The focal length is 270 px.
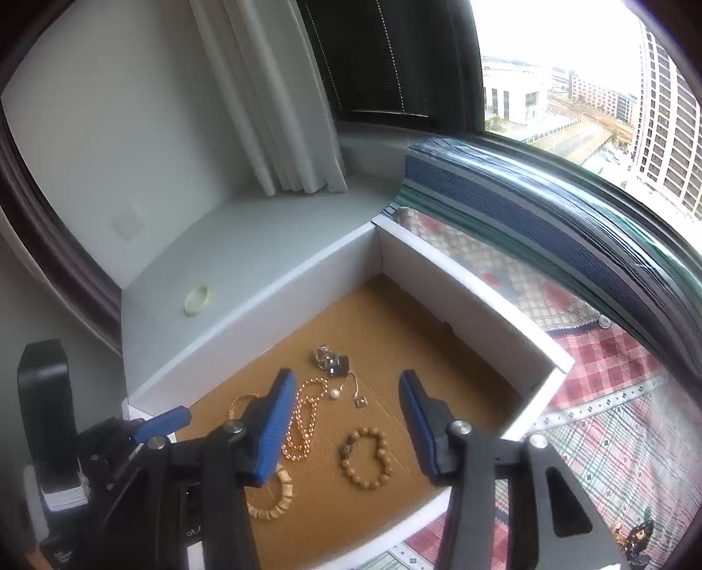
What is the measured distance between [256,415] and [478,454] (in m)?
0.074

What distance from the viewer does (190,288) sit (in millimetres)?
553

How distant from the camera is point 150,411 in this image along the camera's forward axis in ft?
1.009

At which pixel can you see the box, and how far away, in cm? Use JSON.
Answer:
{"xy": [474, 285], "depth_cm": 25.9}

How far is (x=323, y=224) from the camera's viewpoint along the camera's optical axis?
558mm

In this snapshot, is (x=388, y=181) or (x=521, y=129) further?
(x=388, y=181)

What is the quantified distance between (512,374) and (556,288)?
0.169 meters

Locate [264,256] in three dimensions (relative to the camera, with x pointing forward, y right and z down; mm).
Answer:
(543, -171, -97)

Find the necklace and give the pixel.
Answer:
[305, 417]

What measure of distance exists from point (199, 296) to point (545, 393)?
0.604 m

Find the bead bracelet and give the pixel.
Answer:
[367,458]

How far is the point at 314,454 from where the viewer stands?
285mm

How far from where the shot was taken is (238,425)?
0.255 feet

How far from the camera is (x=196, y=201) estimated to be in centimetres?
73.3

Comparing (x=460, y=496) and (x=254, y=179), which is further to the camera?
(x=254, y=179)

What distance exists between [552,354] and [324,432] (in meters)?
0.265

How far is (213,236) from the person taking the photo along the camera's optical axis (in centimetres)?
66.7

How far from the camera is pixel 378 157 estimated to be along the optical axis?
551 mm

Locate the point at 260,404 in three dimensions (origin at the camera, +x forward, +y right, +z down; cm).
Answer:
(9.3, -3.2, 3.8)

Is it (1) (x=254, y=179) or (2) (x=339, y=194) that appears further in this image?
(1) (x=254, y=179)
